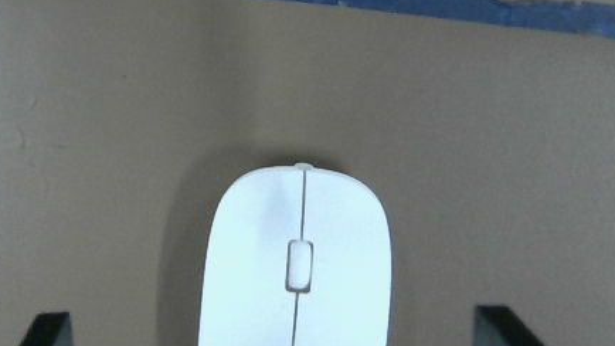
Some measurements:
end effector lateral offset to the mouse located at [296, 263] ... 1 centimetre to the right
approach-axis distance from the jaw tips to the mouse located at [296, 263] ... 4 centimetres
